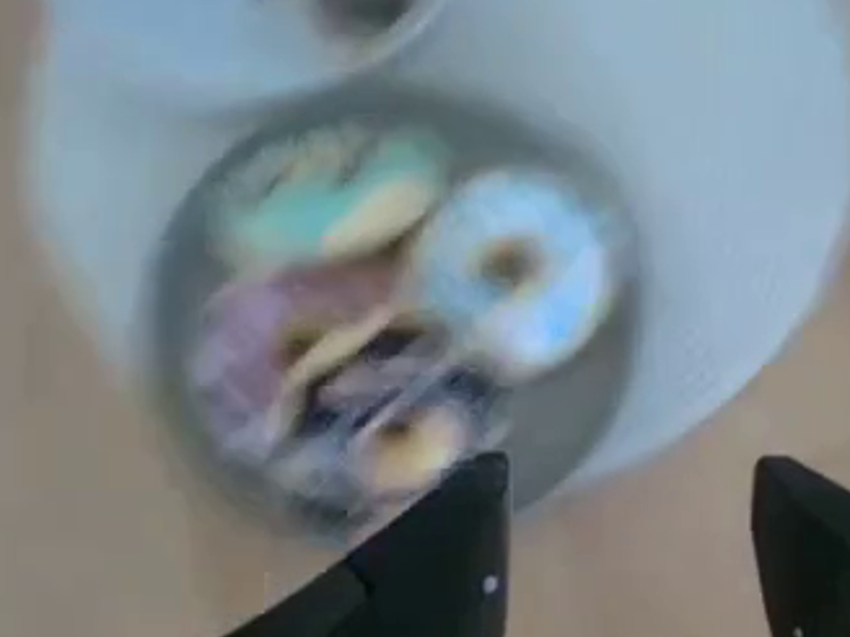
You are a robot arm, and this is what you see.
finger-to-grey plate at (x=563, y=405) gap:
8.7 inches
